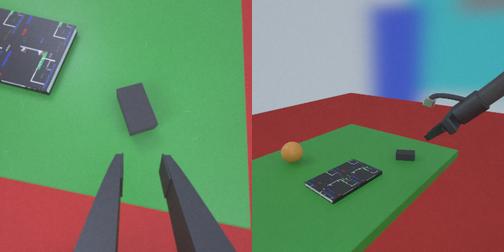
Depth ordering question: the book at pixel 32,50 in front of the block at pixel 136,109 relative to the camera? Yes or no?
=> No
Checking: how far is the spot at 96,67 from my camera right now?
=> 21.8 cm
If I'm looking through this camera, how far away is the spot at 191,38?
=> 24.1 cm
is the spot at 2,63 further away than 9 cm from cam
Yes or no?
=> Yes
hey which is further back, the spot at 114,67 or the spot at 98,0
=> The spot at 98,0
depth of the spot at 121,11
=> 25.1 cm
